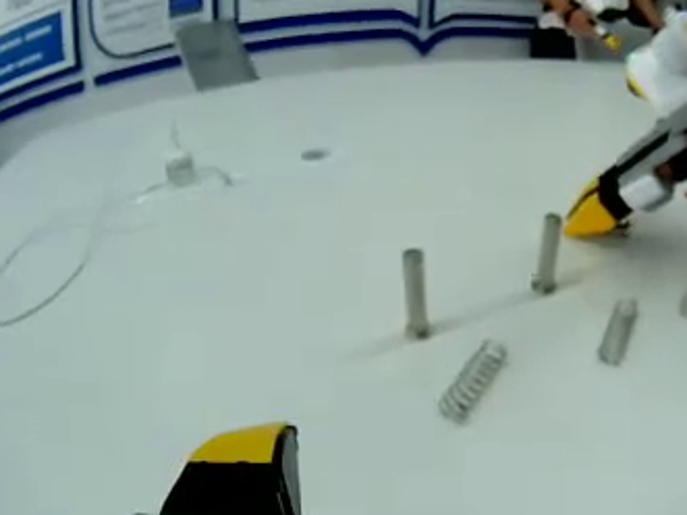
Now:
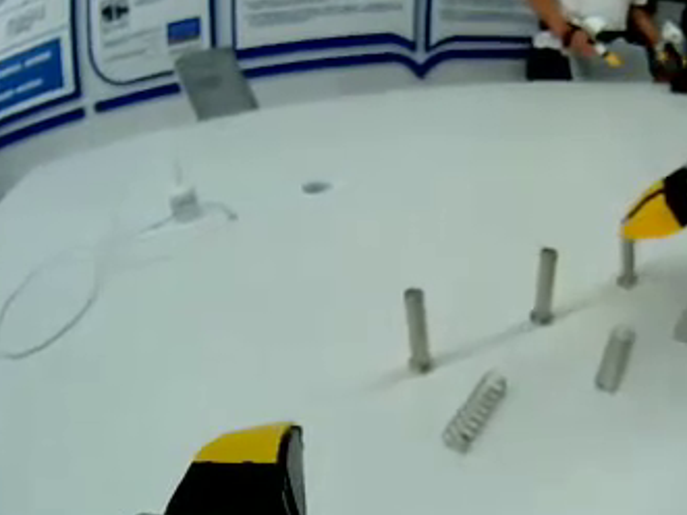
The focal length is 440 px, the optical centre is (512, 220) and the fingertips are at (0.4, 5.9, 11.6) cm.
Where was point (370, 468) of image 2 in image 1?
[363, 437]
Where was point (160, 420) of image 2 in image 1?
[152, 388]
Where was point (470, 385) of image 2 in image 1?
[468, 353]
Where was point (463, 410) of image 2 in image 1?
[461, 378]
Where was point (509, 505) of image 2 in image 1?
[507, 480]
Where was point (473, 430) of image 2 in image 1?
[470, 400]
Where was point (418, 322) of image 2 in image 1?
[416, 287]
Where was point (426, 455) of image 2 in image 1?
[421, 425]
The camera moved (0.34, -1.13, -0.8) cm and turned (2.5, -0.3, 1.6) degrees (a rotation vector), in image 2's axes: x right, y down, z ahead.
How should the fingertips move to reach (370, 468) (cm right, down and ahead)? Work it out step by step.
In image 1: (363, 437)
Lens distortion: too large to triangulate
Estimated depth ~ 19.6 cm
Right of the camera ~ -7.4 cm
Down from the camera ~ 13.0 cm
Offset = (right, down, depth) - fingertips = (-7.4, 13.0, 19.6) - (0.4, 5.9, 11.6) = (-7.8, 7.1, 8.0) cm
Would closing now pinch that exact spot? no
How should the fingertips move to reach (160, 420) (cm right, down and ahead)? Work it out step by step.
In image 1: (152, 388)
Lens distortion: too large to triangulate
Estimated depth ~ 18.7 cm
Right of the camera ~ -21.9 cm
Down from the camera ~ 12.5 cm
Offset = (right, down, depth) - fingertips = (-21.9, 12.5, 18.7) - (0.4, 5.9, 11.6) = (-22.3, 6.6, 7.1) cm
Would closing now pinch that exact spot? no
